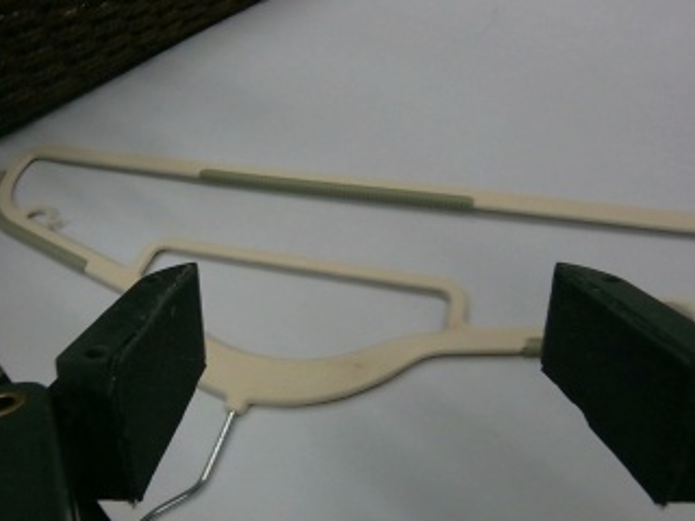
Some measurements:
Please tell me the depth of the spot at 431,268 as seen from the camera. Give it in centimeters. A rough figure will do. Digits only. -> 21
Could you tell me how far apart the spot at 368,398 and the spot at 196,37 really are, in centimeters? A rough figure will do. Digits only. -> 34
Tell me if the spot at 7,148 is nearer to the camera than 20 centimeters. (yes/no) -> no
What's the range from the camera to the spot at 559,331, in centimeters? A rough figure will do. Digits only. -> 10
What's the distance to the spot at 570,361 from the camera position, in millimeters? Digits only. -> 94
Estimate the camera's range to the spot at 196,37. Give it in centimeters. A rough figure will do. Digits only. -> 39
